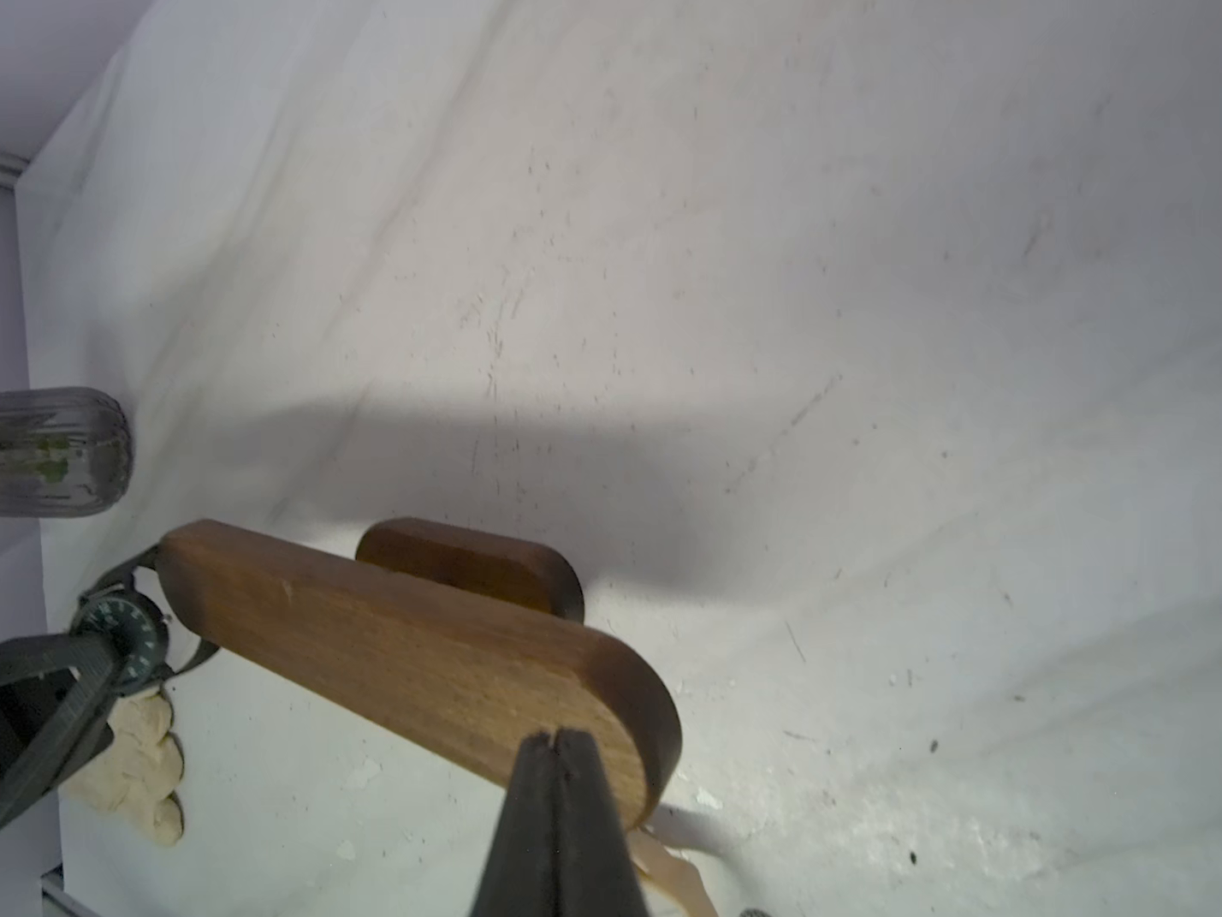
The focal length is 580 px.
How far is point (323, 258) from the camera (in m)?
0.343
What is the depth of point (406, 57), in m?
0.305
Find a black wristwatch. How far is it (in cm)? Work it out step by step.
Pixel: (120, 611)
Endpoints: (104, 574), (169, 678)
Size in pixels = √((169 − 104)² + (678 − 574)²) = 123 px
Real size ≈ 5.2 cm
Distance from the camera = focal length × real size / size in pixels = 580 × 5.2 / 123 = 24.5 cm
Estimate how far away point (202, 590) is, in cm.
25.2
